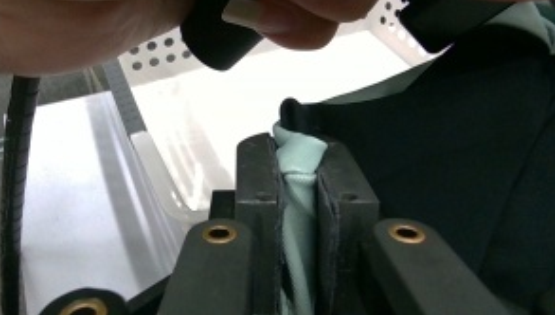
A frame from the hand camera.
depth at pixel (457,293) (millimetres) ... 74
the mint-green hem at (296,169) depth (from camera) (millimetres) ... 117
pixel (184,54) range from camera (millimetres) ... 366
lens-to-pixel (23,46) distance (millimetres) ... 71
